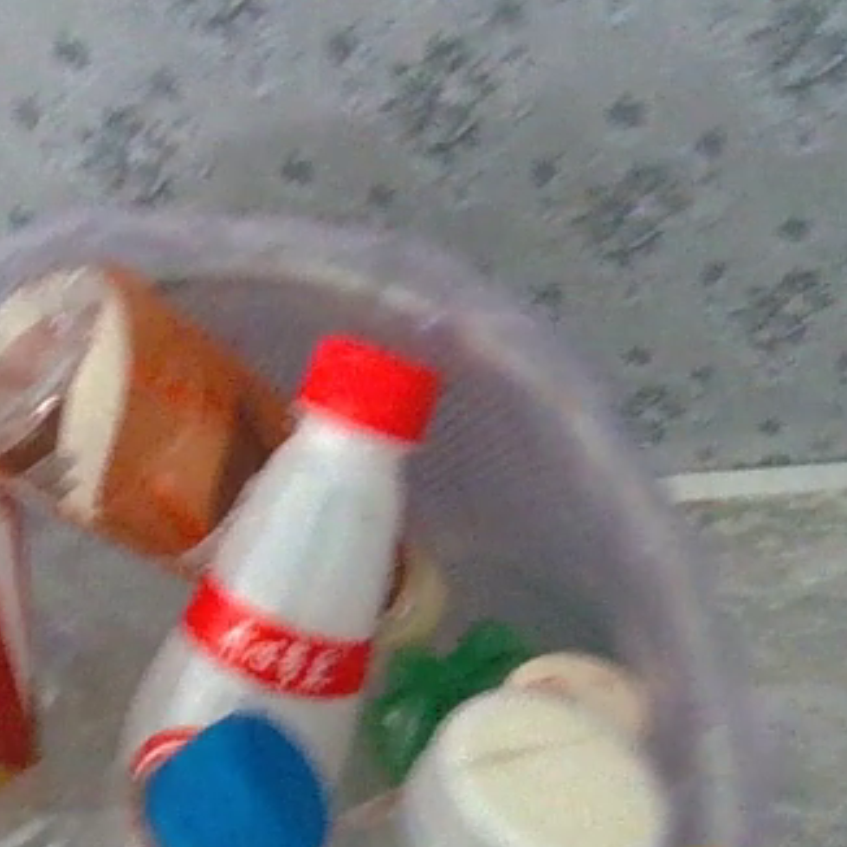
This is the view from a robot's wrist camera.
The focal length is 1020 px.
**Seen by the camera, which item is not farther right, the white cap at (533, 822) or the copper-brown bottle at (144, 419)?**
the copper-brown bottle

**Seen by the camera, which item is not farther right, the red cap at (370, 388) or the copper-brown bottle at (144, 419)?**
the copper-brown bottle

**If your eyes travel up the frame, which of the copper-brown bottle at (144, 419) or the blue cap at (235, 804) is the final one they meet?**
the copper-brown bottle

**If the robot must leave behind whichever item appears nearer the top of the photo, which of the red cap at (370, 388) or the white cap at (533, 822) does it take?**
the white cap

**Which side of the white cap at (533, 822), left or right in the camera view, faces away from the blue cap at (235, 804)?**
right

